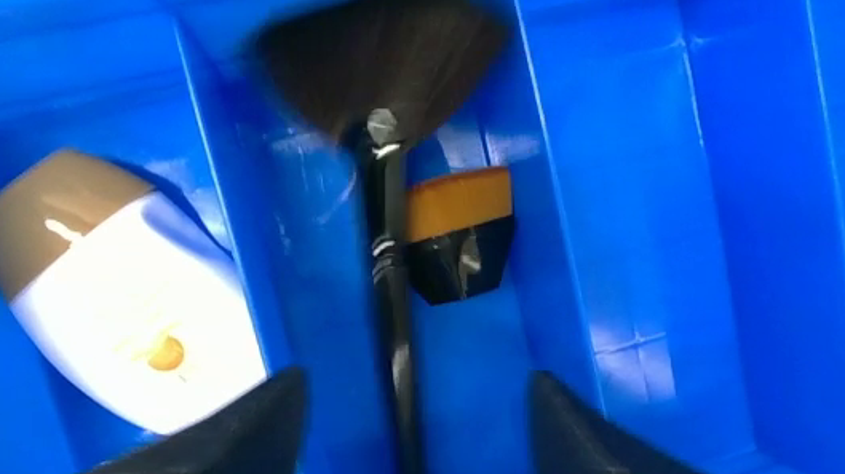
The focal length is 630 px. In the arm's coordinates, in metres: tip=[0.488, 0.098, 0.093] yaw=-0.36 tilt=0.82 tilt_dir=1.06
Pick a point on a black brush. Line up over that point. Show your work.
Black brush: pixel (377, 67)
Spot straight below the gripper: (399, 356)
Gap right in the picture: about -0.007 m
Gap up in the picture: about 0.081 m
Picture right, in the arm's axes = (cos(yaw), sin(yaw)) = (cos(-0.36), sin(-0.36)) = (0.936, -0.352)
Picture up, in the arm's axes = (-sin(yaw), cos(yaw)) = (0.352, 0.936)
Move = gap right * picture right + gap up * picture up = -0.007 * (0.936, -0.352) + 0.081 * (0.352, 0.936) = (0.022, 0.078) m
New position = tip + move = (0.488, 0.098) + (0.022, 0.078) = (0.510, 0.176) m
Length of the move = sqrt(0.022^2 + 0.078^2) = 0.081 m
Lined up before the move (within 0.02 m)? 0.081 >= 0.02, so no
